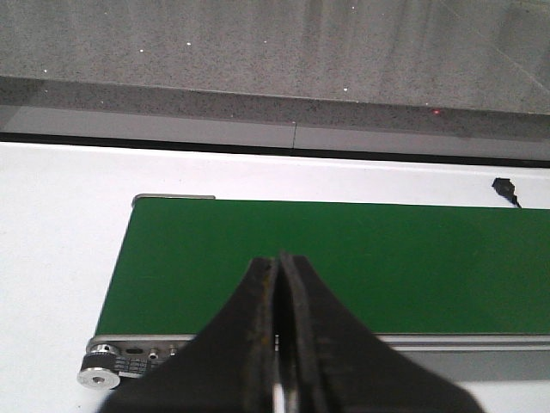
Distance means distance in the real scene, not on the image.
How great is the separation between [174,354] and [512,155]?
2.238ft

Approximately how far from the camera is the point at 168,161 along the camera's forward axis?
0.577 metres

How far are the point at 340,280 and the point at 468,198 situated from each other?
30.5 cm

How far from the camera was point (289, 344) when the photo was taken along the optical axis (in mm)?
98

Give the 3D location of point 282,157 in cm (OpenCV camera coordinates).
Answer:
(0.9, -4.3, 60.9)

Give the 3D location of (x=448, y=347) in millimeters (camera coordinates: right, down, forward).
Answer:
(133, 124, 329)

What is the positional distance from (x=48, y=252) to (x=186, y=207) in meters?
0.156

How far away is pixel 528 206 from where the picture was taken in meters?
0.570

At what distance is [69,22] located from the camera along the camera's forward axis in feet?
2.222

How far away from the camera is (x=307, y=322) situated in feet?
0.269

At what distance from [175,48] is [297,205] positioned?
1.161 feet

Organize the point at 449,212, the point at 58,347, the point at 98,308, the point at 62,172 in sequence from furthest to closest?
the point at 62,172 > the point at 449,212 > the point at 98,308 > the point at 58,347

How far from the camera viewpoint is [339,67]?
63.8 cm

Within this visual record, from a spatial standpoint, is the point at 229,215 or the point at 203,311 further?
the point at 229,215

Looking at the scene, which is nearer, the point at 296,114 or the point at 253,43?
the point at 296,114

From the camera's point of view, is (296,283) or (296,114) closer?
(296,283)

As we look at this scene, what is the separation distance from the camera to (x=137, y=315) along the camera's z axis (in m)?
0.314

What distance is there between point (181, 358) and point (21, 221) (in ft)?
1.570

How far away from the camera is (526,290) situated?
1.200 ft

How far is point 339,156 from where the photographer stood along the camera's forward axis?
0.621 meters

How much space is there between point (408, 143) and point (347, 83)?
12.4 cm

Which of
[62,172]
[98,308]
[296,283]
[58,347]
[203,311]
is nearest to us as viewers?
[296,283]

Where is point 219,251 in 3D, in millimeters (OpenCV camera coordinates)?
(-49, 56, 370)
